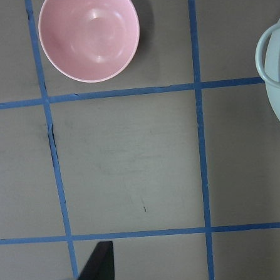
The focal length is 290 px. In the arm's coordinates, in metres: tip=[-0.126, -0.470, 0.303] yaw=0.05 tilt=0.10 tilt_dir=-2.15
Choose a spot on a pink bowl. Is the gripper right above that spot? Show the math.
Pink bowl: pixel (87, 34)
Spot straight below the gripper: (195, 144)
Gap right in the image ≈ -0.158 m
Gap up in the image ≈ 0.164 m
Image right, in the arm's axes = (cos(yaw), sin(yaw)) = (cos(0.05), sin(0.05)) = (0.999, 0.050)
Image up, in the arm's axes = (-sin(yaw), cos(yaw)) = (-0.050, 0.999)
Move = gap right × image right + gap up × image up = -0.158 × (0.999, 0.050) + 0.164 × (-0.050, 0.999) = (-0.166, 0.156) m
New position = tip + move = (-0.126, -0.470) + (-0.166, 0.156) = (-0.292, -0.314) m
Distance to move = √((-0.166)² + 0.156²) = 0.228 m
Lined up (within 0.02 m)? 0.228 ≥ 0.02, so no
